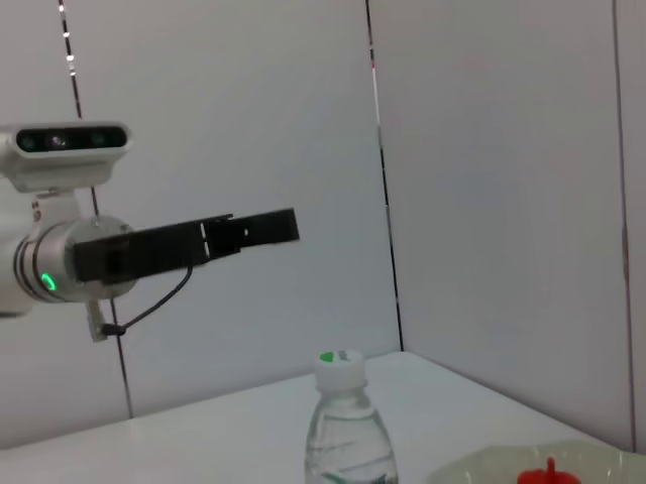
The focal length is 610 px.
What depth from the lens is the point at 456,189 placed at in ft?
2.548

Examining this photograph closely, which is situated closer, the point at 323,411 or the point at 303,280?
the point at 323,411

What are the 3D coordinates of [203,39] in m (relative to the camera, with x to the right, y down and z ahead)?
(-0.166, -0.267, 0.806)

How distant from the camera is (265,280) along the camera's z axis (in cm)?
87.0

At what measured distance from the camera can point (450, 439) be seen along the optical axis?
64.5cm

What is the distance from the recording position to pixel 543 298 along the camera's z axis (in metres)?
0.671

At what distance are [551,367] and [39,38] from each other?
70.1cm

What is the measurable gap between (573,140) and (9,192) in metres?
0.626

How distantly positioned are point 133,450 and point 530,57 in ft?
1.985

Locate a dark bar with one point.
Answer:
(289, 227)

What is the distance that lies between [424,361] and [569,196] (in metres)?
0.373

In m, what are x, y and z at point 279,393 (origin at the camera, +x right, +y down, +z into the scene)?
(-0.068, 0.203, 0.824)

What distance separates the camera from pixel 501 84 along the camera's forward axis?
67.4 centimetres

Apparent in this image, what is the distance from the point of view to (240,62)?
828 millimetres

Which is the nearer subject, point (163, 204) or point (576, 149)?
point (576, 149)

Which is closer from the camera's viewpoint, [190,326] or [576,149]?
[576,149]

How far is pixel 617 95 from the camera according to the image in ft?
1.792

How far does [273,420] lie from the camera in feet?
2.419
